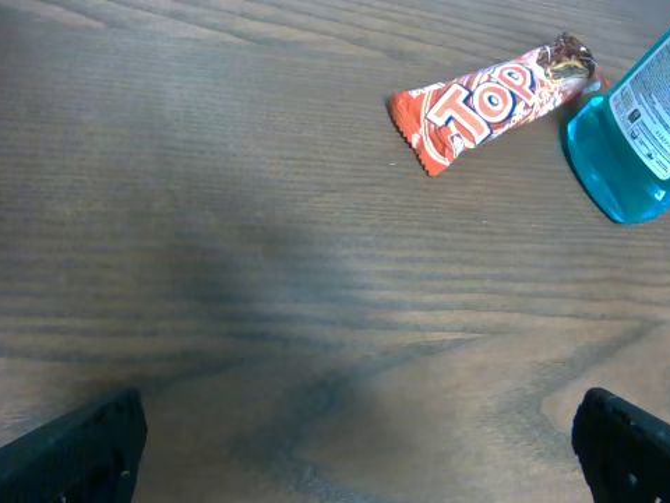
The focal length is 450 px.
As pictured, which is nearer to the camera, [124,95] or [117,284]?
[117,284]

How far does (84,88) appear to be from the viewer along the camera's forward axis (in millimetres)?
224

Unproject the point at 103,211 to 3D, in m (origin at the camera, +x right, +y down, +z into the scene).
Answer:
(-0.099, -0.017, 0.198)

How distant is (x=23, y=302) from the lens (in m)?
0.175

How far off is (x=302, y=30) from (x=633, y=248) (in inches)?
9.37

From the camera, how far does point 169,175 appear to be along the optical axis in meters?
0.213

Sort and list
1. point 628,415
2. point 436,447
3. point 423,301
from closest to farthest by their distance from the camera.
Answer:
point 628,415, point 436,447, point 423,301

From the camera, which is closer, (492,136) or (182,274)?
(182,274)

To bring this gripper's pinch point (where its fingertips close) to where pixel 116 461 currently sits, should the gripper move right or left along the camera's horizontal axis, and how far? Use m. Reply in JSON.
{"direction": "left", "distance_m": 0.048}

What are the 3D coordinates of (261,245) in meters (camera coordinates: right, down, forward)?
(-0.033, -0.003, 0.207)

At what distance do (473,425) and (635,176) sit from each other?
0.542ft

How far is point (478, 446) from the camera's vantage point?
7.37 inches

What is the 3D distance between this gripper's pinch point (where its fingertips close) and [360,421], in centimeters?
9.4

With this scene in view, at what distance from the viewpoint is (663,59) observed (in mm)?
216

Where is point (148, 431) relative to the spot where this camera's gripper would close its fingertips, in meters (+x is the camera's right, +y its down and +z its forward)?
(-0.070, 0.030, 0.070)

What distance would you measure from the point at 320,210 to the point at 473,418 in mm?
118

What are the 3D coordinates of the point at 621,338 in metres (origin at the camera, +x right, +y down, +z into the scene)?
(0.150, 0.046, 0.228)

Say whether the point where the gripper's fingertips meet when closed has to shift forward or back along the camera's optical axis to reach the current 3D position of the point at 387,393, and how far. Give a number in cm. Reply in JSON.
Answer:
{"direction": "forward", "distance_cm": 9.4}

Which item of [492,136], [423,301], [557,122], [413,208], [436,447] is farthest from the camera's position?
[557,122]

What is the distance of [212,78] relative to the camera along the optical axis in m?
0.244

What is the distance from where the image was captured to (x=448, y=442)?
186 mm

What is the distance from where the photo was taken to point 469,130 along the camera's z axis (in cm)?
25.0

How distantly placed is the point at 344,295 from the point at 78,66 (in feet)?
0.571

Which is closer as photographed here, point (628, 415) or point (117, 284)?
point (628, 415)

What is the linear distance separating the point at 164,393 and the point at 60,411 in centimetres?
3.4

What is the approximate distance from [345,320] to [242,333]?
44 millimetres

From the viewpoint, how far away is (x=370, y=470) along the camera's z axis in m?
0.174
